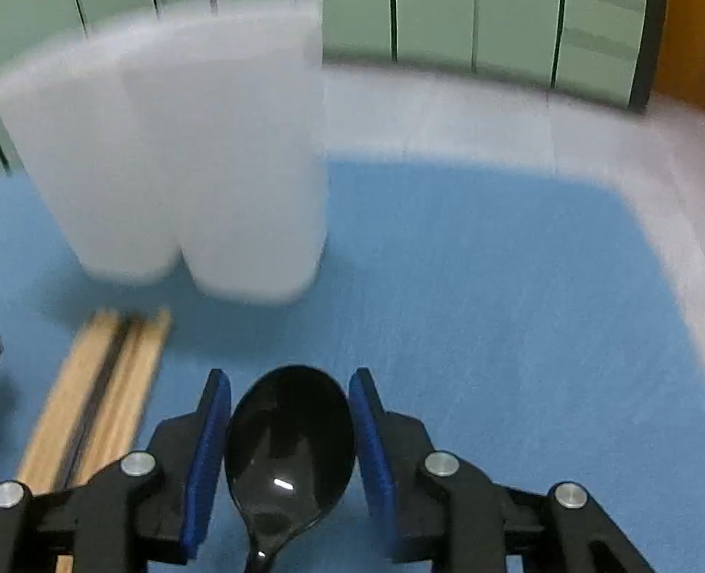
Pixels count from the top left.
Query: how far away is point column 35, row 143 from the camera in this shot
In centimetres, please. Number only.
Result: 15.0
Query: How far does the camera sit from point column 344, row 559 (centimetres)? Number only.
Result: 12.7
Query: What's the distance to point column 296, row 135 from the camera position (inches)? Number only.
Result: 5.8
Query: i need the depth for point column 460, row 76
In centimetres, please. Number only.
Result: 175.5
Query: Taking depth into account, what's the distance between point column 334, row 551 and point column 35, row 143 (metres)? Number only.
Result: 0.207
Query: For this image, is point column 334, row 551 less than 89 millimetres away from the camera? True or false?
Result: False.
